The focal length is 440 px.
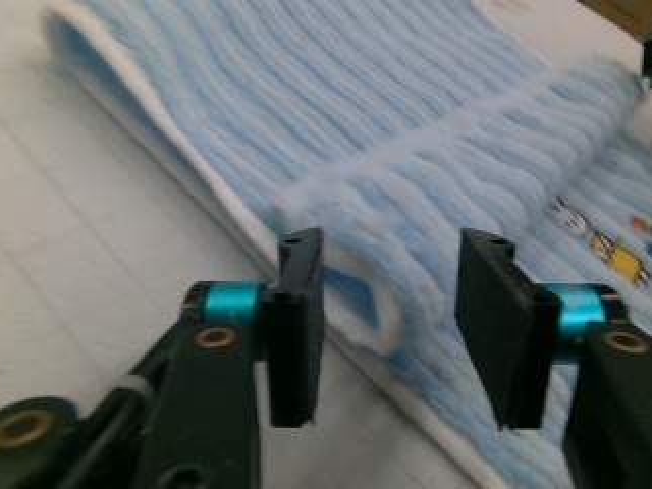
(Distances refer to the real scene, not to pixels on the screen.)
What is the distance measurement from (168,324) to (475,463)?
0.291ft

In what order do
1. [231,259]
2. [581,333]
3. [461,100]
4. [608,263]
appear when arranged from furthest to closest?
[461,100]
[608,263]
[231,259]
[581,333]

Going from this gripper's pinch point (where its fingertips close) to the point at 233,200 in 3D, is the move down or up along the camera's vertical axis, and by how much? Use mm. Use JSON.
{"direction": "up", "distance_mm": 21}

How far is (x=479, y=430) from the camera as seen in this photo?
12.1 centimetres

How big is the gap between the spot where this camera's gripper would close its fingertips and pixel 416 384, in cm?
3.6

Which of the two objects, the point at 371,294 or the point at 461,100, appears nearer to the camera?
the point at 371,294

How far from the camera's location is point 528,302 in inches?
2.80

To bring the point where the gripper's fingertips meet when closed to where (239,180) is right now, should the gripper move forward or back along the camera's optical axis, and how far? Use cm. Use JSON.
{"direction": "forward", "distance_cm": 3.5}

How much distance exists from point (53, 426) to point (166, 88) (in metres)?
0.138

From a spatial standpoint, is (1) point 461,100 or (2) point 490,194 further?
(1) point 461,100

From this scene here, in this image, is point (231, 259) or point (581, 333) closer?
point (581, 333)

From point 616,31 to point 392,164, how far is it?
45.0cm

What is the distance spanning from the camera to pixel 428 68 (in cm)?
24.2

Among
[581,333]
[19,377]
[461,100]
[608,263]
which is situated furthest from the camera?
[461,100]

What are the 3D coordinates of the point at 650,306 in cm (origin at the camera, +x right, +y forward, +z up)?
(13.7, 17.9, -2.6)

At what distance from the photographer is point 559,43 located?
0.354 m

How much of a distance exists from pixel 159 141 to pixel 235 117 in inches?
1.27

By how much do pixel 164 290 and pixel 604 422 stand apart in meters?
0.104

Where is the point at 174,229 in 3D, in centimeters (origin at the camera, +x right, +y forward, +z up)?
(-4.5, 13.4, 0.5)

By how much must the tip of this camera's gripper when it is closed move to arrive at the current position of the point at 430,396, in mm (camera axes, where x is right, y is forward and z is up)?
(14, 11, -36)

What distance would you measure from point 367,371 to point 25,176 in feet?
0.370

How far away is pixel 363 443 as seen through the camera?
111 millimetres

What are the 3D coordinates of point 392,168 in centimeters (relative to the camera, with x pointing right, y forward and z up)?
(2.1, 14.0, 2.4)

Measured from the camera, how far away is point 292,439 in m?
0.107

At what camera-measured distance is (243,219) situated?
133mm

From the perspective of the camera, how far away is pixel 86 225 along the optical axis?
12.7 centimetres

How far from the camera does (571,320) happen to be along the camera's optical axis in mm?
73
